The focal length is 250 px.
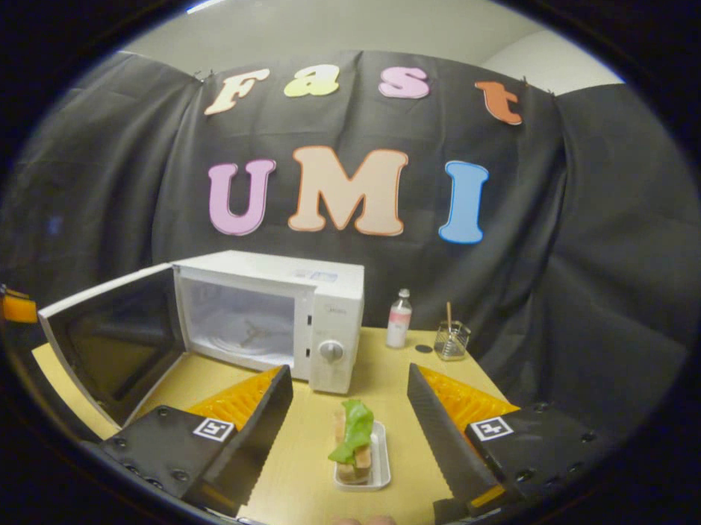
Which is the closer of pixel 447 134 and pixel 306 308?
pixel 306 308

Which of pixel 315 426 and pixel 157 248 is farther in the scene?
pixel 157 248

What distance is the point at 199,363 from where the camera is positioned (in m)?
0.44

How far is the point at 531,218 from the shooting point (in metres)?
0.69

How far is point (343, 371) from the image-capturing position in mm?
415

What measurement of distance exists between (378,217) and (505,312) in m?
0.64

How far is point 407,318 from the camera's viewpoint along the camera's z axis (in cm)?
66.2

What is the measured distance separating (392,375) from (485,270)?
0.51m

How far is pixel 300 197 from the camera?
30.04 inches

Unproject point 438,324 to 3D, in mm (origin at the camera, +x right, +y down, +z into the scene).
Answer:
(319, 251, 796)

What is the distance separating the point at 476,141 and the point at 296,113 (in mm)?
679

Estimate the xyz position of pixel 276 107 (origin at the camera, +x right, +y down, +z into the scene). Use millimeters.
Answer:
(-290, -690, 716)

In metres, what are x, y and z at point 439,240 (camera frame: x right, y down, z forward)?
(0.294, -0.084, 0.751)

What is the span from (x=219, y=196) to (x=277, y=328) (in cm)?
59.3

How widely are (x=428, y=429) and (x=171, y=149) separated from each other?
4.401 feet

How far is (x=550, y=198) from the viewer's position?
66.4 centimetres

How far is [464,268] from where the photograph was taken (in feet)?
2.48

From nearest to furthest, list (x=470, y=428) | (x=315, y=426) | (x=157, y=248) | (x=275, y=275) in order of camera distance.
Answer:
(x=470, y=428), (x=315, y=426), (x=275, y=275), (x=157, y=248)

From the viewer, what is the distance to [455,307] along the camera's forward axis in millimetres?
770

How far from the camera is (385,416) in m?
0.37

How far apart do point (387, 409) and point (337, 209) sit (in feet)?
2.16

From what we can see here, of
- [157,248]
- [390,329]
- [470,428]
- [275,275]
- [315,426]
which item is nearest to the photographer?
[470,428]
